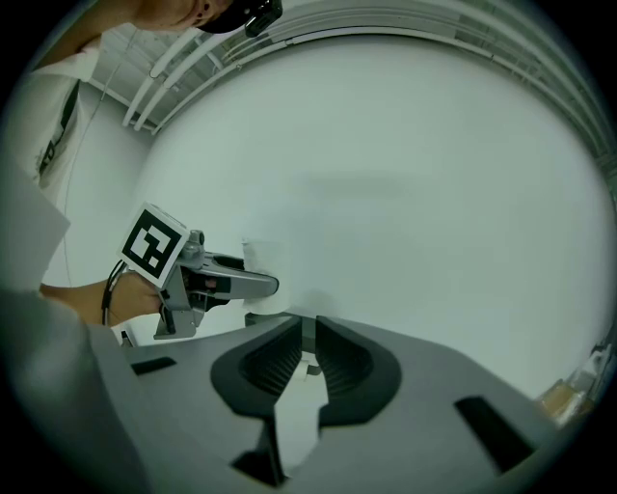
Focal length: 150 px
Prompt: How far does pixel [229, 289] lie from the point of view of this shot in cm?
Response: 14.8 cm

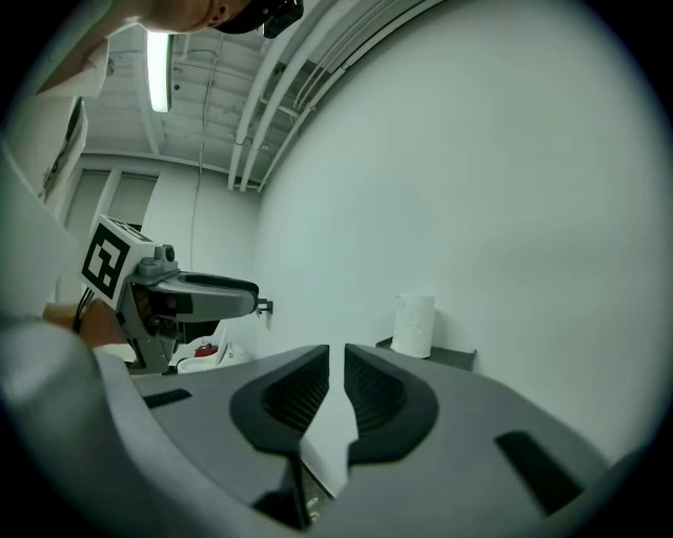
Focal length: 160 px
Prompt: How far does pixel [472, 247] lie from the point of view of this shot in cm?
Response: 23.8 cm

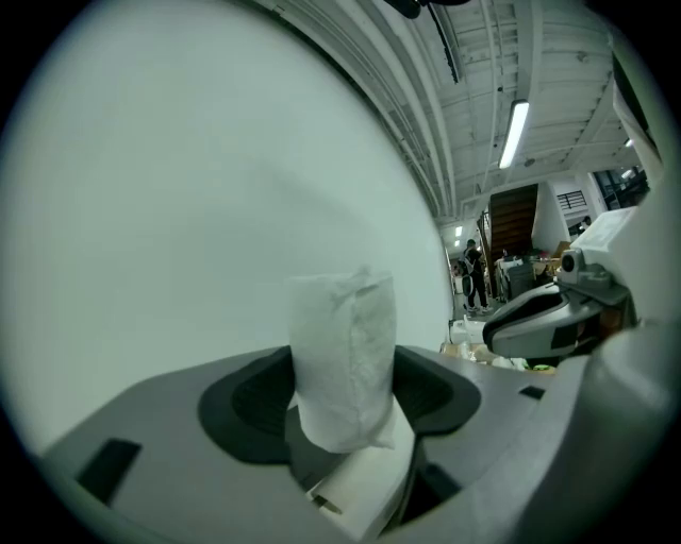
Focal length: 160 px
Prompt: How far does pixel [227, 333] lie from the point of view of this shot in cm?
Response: 13.1 cm

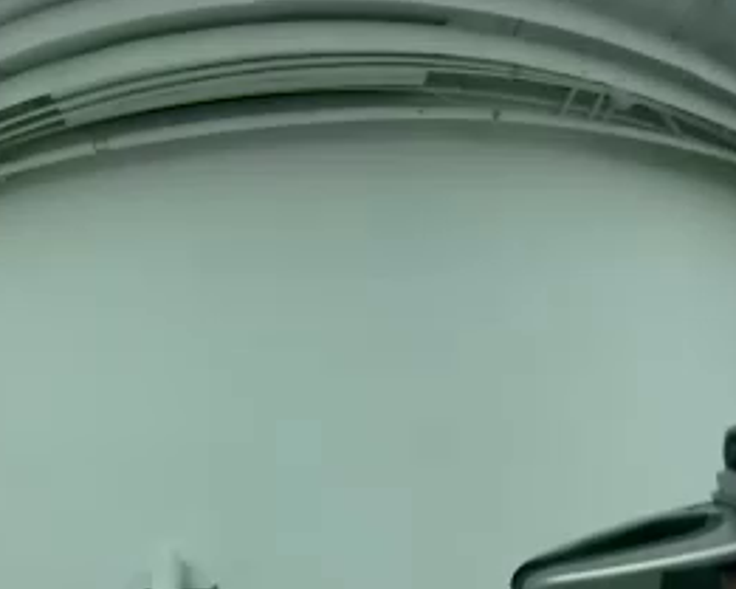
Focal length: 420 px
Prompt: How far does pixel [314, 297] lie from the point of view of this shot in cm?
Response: 118.9 cm

